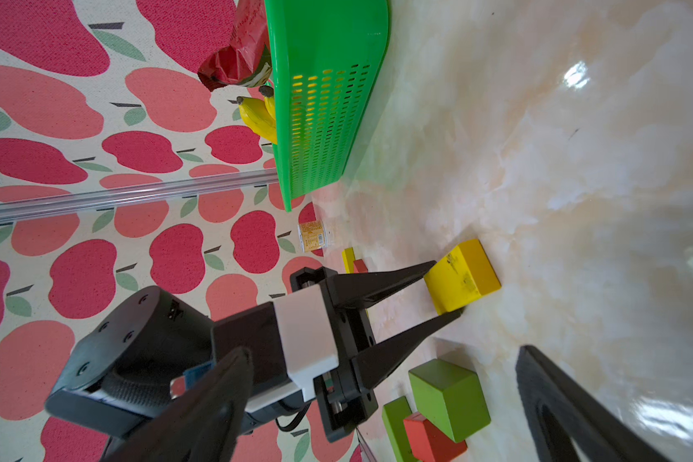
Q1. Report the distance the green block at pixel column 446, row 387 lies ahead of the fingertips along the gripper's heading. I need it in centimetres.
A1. Approx. 5.5 centimetres.

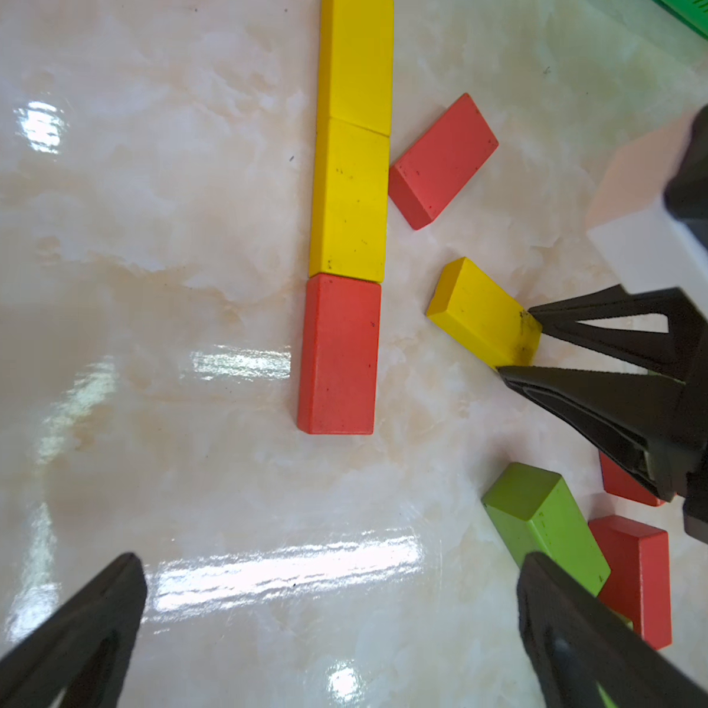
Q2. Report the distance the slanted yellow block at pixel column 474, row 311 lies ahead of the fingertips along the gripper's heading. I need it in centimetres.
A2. Approx. 11.1 centimetres.

